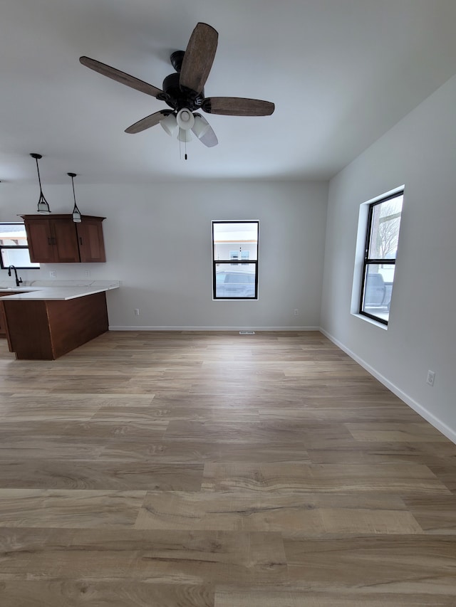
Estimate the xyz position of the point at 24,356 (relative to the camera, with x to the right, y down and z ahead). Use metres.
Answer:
(-2.89, 0.75, 3.40)

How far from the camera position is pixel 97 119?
231 cm

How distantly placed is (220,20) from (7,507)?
10.0 feet

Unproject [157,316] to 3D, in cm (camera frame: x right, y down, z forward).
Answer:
(-141, 26, 479)

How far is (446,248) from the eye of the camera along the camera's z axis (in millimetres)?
1911

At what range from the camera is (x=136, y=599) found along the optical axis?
0.99 metres

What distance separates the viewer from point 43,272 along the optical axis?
181 inches

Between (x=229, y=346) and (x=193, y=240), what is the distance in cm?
209

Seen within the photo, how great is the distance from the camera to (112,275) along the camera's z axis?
4648 millimetres

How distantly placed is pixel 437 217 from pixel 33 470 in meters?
3.59

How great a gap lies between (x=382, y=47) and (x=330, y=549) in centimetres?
290

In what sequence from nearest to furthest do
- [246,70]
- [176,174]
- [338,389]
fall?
1. [246,70]
2. [338,389]
3. [176,174]

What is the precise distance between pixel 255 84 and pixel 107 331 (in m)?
4.49

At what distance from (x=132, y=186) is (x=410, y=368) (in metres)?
4.91

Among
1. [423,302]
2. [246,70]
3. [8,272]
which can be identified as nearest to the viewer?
[246,70]

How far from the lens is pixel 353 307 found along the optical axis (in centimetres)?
344

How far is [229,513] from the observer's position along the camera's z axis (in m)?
1.32

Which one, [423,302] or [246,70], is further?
[423,302]

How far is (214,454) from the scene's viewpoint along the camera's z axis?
174cm

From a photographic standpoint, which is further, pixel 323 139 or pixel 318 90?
pixel 323 139

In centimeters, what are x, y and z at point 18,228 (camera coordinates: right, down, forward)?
(-397, -142, 453)

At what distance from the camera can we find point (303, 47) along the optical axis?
1.55 m
